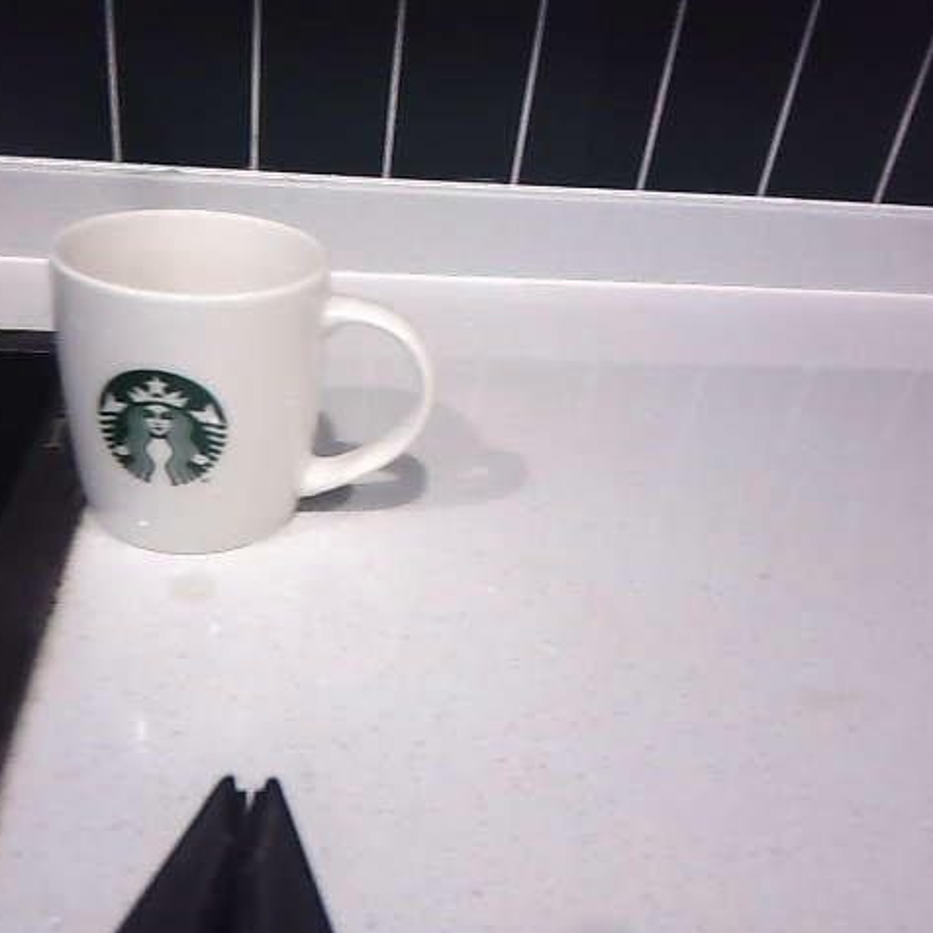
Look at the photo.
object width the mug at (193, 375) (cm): 11
